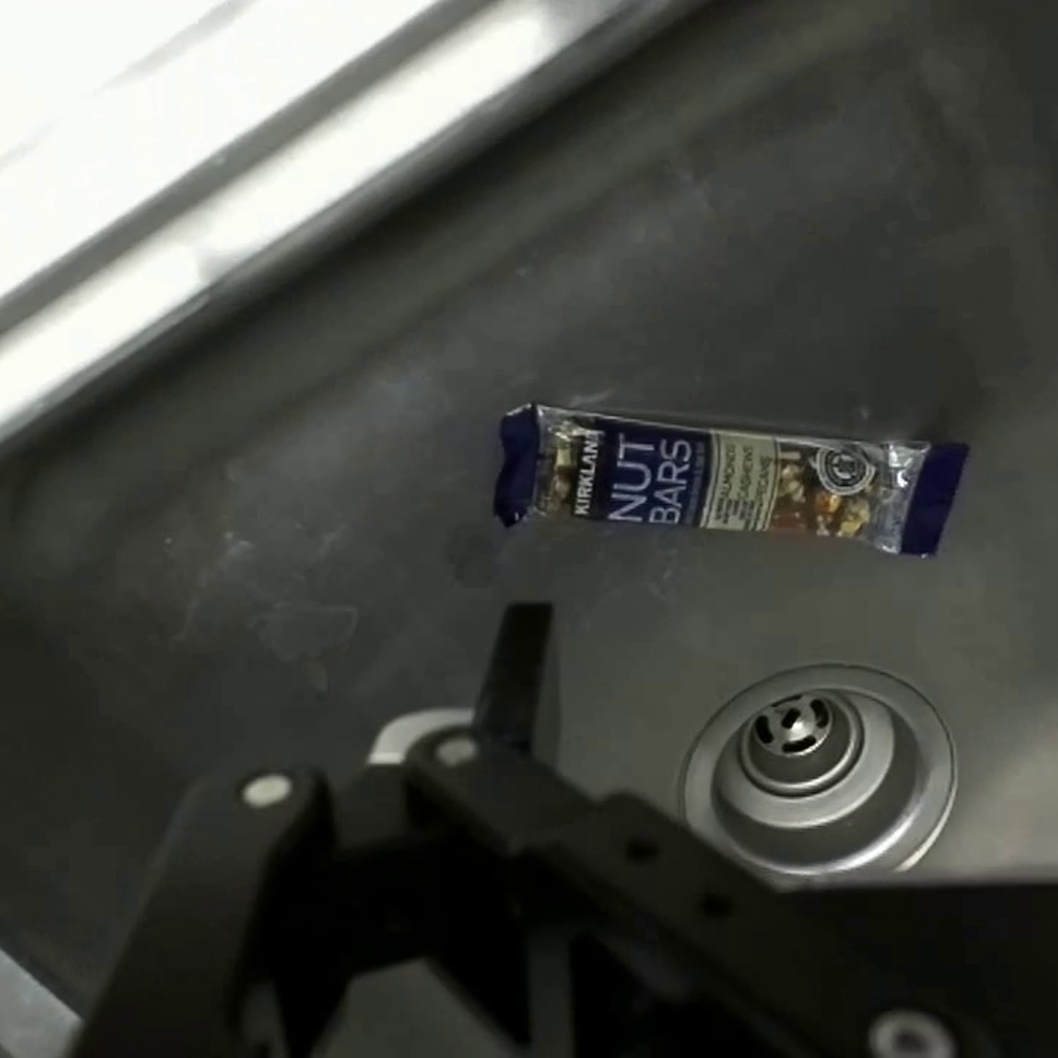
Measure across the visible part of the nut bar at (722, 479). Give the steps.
True size ≈ 16.0 cm
Endpoints: (505, 463), (953, 497)
Apparent size = √((953 - 505)² + (497 - 463)²) = 449 px
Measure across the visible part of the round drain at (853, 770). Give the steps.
True size ≈ 11.3 cm
Endpoints: (685, 770), (954, 770)
Apparent size = 954 - 685 = 269 px
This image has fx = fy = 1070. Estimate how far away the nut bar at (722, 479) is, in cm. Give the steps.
Depth = focal length × true size / apparent size = 1070 × 16.0 / 449 = 38.1 cm
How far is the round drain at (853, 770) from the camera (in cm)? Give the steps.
Depth = focal length × true size / apparent size = 1070 × 11.3 / 269 = 44.9 cm
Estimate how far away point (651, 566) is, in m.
0.393
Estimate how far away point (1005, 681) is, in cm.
42.9
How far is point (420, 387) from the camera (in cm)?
35.7
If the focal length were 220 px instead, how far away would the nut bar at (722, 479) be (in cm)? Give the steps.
Depth = focal length × true size / apparent size = 220 × 16.0 / 449 = 7.8 cm
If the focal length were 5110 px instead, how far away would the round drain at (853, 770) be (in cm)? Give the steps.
Depth = focal length × true size / apparent size = 5110 × 11.3 / 269 = 214.7 cm
